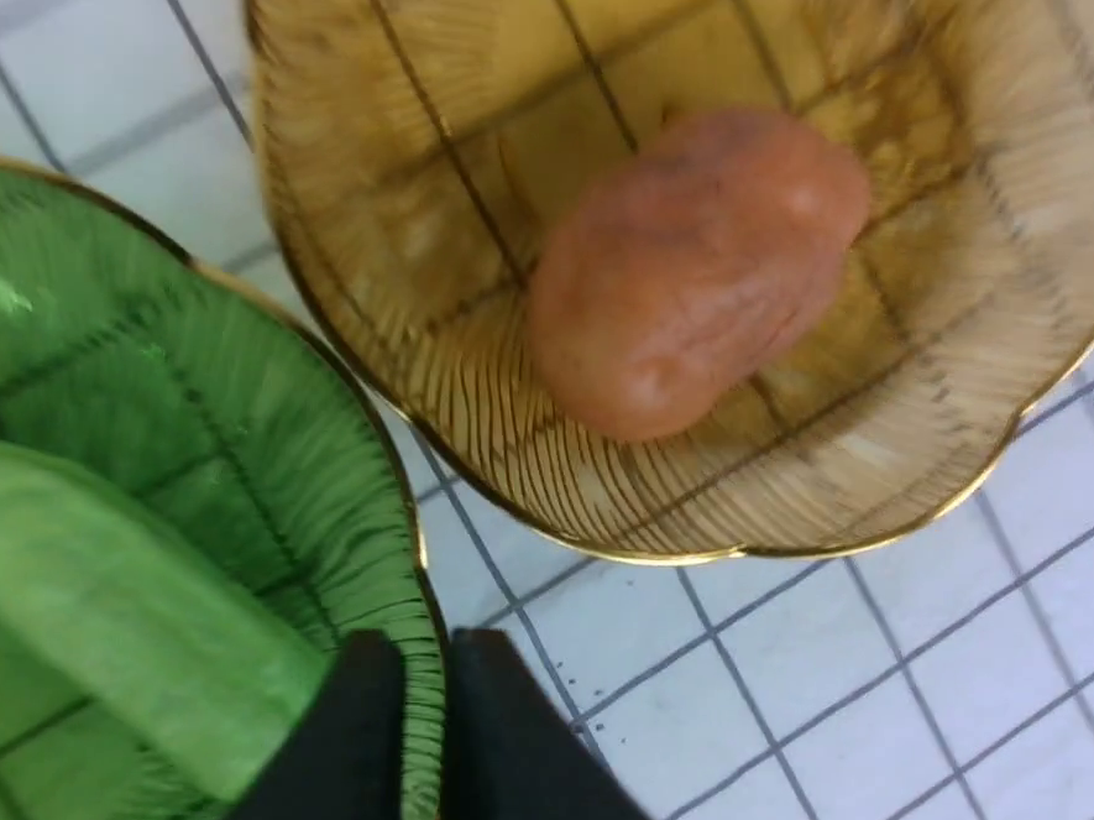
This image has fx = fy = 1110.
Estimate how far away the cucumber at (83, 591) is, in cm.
25.1
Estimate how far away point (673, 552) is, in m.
0.297
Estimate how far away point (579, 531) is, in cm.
29.3
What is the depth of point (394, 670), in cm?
10.4
